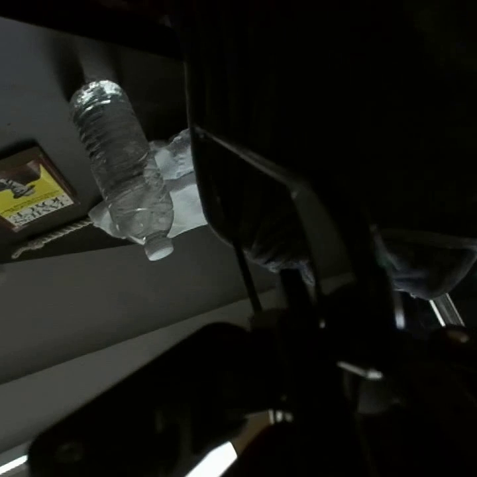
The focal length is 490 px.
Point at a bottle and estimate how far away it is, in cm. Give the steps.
Position in the image: (126, 165)
Edges: (96, 182), (154, 158)
Size in pixels = √((154 - 96)² + (182 - 158)²) = 63 px
Physical size ≈ 6.5 cm
Distance = focal length × physical size / size in pixels = 490 × 6.5 / 63 = 50.6 cm
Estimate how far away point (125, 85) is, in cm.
52.3
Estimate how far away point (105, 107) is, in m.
0.492
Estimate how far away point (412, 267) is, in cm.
50.4
